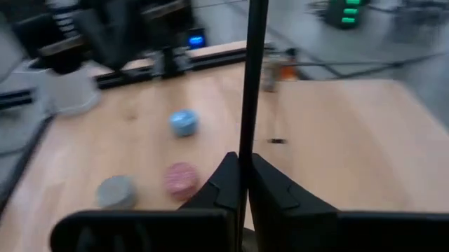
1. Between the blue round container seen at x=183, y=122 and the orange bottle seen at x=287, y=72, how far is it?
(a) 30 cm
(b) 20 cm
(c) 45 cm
(a)
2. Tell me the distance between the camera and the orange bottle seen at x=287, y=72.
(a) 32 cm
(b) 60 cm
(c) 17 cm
(b)
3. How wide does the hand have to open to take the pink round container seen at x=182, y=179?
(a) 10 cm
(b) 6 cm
(b)
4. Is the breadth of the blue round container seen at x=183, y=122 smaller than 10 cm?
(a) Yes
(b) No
(a)
